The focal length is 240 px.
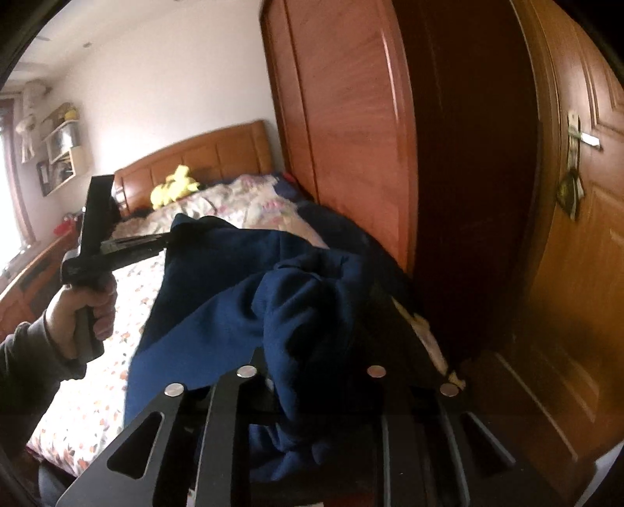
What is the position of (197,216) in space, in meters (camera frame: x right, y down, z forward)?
(-0.720, -0.300, 1.346)

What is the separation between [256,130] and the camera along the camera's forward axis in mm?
1763

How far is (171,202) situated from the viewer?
1.57 meters

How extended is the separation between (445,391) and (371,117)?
54.1 centimetres

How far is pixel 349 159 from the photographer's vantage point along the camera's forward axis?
0.64 m

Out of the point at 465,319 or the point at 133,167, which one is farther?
the point at 133,167

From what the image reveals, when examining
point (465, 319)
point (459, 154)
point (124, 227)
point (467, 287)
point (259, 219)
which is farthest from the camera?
point (124, 227)

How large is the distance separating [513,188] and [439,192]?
317mm

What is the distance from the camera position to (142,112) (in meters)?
1.38

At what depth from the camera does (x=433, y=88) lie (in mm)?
289

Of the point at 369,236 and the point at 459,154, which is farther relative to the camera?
the point at 369,236

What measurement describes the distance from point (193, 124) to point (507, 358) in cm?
264.5

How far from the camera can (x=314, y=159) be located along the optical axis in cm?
97.4

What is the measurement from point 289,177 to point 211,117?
3.188 ft

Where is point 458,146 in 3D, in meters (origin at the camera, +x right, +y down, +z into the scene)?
(0.274, -0.226, 0.355)

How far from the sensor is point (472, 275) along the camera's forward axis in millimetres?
549

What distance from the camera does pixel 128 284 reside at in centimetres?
72.4
